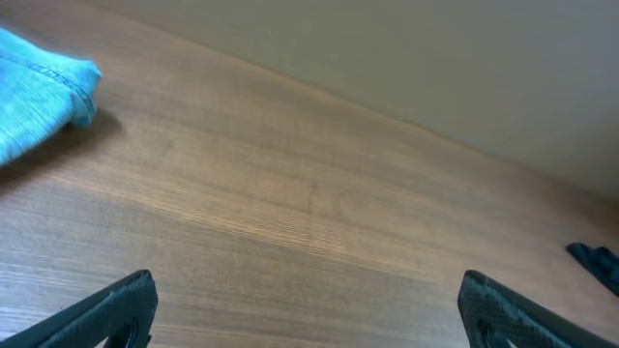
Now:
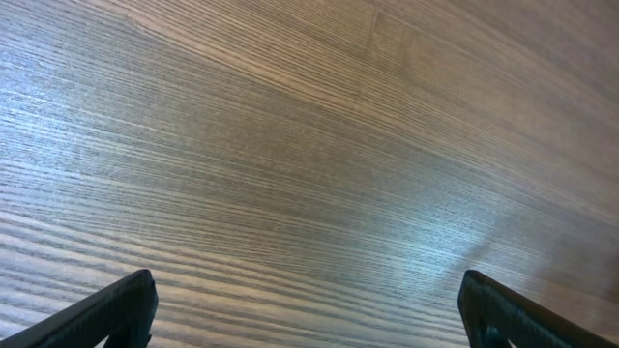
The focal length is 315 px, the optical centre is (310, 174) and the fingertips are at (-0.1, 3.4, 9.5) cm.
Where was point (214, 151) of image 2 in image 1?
[201, 286]
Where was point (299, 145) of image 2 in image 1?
[270, 276]
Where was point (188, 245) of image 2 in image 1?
out of view
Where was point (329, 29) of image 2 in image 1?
[279, 197]
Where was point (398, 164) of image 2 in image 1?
[357, 283]
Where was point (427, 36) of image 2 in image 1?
[350, 195]
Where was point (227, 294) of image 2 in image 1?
out of view
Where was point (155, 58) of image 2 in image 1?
[154, 224]
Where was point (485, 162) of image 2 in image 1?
[427, 274]
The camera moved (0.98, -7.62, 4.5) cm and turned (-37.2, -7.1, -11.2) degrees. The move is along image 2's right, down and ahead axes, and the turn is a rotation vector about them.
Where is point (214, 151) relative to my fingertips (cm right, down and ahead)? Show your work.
In image 1: (201, 286)
Lens distortion: small
Corrected for the turn = (201, 286) rotated by (37.2, 7.1, 11.2) degrees = (245, 55)
Disparity in y = 55 - 151 = -96 px
Pixels from centre = 55 - 174 = -119 px
Depth = (focal length * move down - pixels from centre * move ahead) / disparity = (315 * (-7.62) - (-119) * 4.5) / (-96) = (-2400.3 - (-535.5)) / (-96) = -1864.8 / (-96) = 19.4 cm
Right of the camera = (x - centre x) * depth / focal length = (214 - 310) * 19.4 / 315 = -5.9 cm
Down from the camera = (y - centre y) * depth / focal length = (151 - 174) * 19.4 / 315 = -1.4 cm
Offset = (right, down, depth) - fingertips = (-5.9, -1.4, 19.4) - (-0.1, 3.4, 9.5) = (-5.8, -4.8, 9.9) cm
Between the fingers? no
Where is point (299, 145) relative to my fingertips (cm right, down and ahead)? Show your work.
In image 1: (270, 276)
Lens distortion: small
Corrected for the turn = (270, 276) rotated by (37.2, 7.1, 11.2) degrees = (312, 59)
Disparity in y = 59 - 145 = -86 px
Pixels from centre = 59 - 174 = -115 px
Depth = (focal length * move down - pixels from centre * move ahead) / disparity = (315 * (-7.62) - (-115) * 4.5) / (-86) = (-2400.3 - (-517.5)) / (-86) = -1882.8 / (-86) = 21.9 cm
Right of the camera = (x - centre x) * depth / focal length = (299 - 310) * 21.9 / 315 = -0.8 cm
Down from the camera = (y - centre y) * depth / focal length = (145 - 174) * 21.9 / 315 = -2.0 cm
Offset = (right, down, depth) - fingertips = (-0.8, -2.0, 21.9) - (-0.1, 3.4, 9.5) = (-0.7, -5.4, 12.4) cm
Between the fingers? no
